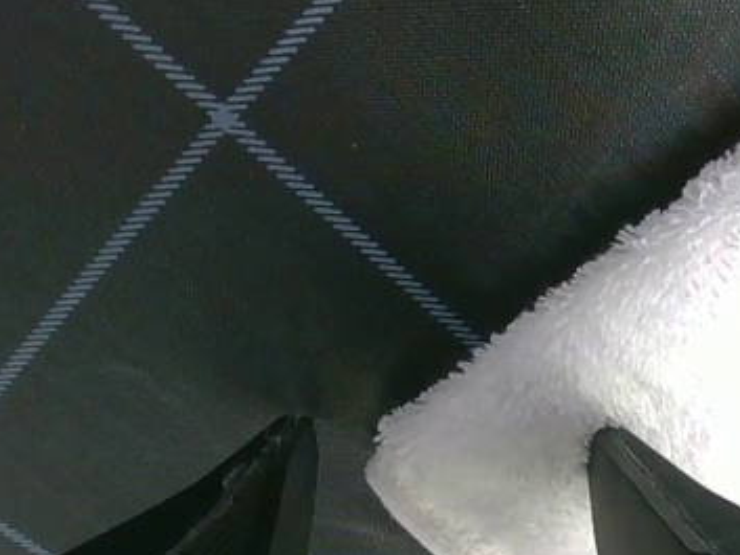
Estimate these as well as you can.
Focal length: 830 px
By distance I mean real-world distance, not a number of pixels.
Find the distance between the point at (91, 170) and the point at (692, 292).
102 mm.

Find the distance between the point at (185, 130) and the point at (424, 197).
40 mm.

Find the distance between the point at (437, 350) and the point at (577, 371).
26 mm.

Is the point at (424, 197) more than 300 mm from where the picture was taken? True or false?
False.

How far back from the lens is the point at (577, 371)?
142 mm.

